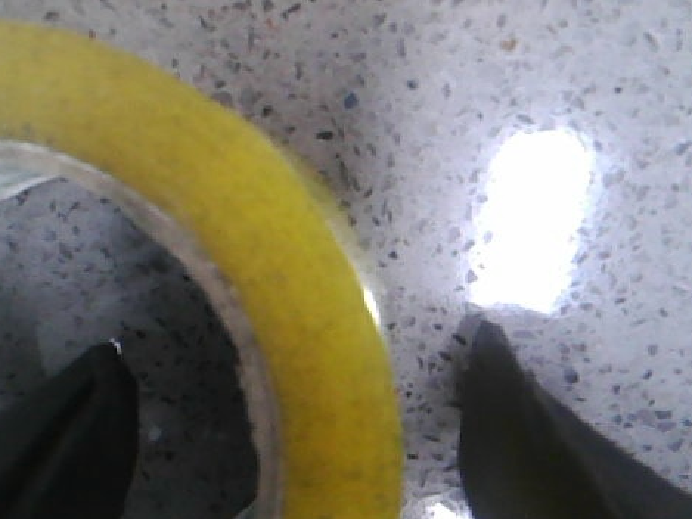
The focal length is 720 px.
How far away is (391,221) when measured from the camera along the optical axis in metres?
0.134

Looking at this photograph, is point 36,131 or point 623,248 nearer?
point 36,131

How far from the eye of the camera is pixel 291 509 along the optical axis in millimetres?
89

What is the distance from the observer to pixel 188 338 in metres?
0.138

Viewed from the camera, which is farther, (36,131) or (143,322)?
(143,322)

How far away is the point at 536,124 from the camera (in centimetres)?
13.1

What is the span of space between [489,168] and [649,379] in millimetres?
47

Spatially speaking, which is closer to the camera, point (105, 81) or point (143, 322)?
point (105, 81)

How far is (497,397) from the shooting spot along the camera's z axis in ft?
0.368

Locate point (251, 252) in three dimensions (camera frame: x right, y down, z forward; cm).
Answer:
(-1.1, -0.1, 8.7)

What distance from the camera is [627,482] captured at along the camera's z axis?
8.2cm

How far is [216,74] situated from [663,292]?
90 mm

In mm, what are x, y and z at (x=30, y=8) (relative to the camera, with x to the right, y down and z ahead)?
(-60, -48, 135)

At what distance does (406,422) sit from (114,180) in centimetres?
7.5

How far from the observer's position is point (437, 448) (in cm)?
13.7

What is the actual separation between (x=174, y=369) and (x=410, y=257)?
0.165 ft

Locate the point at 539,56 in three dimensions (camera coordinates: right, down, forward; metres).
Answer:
(0.034, -0.036, 0.130)

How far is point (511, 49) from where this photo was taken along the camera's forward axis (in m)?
0.131

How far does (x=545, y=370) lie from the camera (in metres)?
0.134

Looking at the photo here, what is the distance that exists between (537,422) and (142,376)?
0.077 meters
